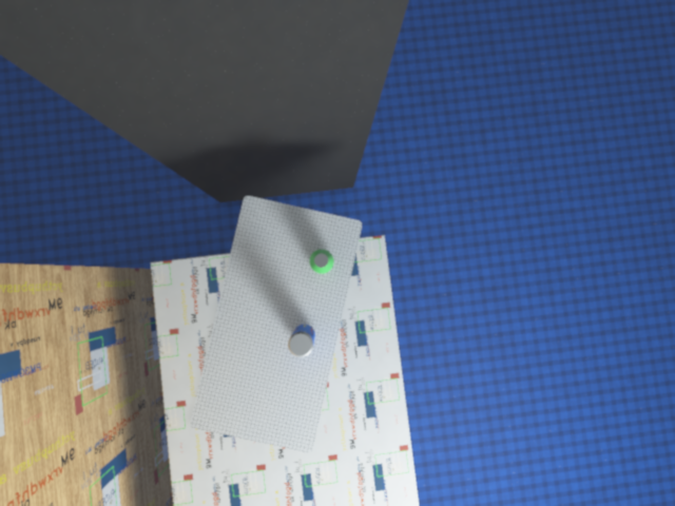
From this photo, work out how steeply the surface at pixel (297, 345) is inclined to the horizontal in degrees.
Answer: 0 deg.
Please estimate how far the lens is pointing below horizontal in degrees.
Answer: 86 deg.
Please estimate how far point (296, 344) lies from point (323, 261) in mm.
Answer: 180 mm.
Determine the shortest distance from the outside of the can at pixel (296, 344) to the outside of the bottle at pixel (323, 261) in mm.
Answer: 126 mm.
